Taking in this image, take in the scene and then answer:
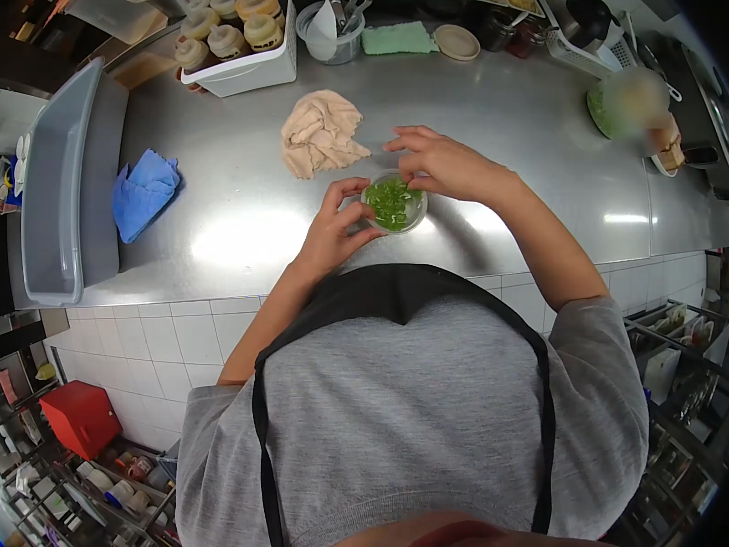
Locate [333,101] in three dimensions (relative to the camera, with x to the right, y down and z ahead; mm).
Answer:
(-44, -268, 375)

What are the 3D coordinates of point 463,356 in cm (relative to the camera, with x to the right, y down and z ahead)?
(6.7, 5.5, 17.5)

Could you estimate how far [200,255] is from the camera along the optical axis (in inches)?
16.48

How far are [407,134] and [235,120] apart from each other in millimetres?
298

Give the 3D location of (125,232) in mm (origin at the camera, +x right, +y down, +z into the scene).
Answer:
(-449, -80, 384)

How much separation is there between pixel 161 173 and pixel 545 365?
58.8 cm

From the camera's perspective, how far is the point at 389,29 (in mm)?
347

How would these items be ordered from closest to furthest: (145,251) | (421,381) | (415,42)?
(421,381)
(415,42)
(145,251)

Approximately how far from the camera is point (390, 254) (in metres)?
0.423

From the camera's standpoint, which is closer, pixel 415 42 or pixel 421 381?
pixel 421 381

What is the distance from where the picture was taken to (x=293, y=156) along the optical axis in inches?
15.23

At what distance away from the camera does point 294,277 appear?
0.335 m

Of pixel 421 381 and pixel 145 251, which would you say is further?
pixel 145 251

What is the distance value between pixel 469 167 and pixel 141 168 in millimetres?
548

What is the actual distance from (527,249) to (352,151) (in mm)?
278

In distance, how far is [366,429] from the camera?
0.490 ft

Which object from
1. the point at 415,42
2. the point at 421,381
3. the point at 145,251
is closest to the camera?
the point at 421,381

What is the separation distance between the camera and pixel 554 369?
154 mm

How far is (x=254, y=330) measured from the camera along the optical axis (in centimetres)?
33.5

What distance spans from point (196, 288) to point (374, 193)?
0.341 metres

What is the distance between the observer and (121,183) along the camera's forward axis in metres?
0.378

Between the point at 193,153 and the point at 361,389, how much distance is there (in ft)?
1.554
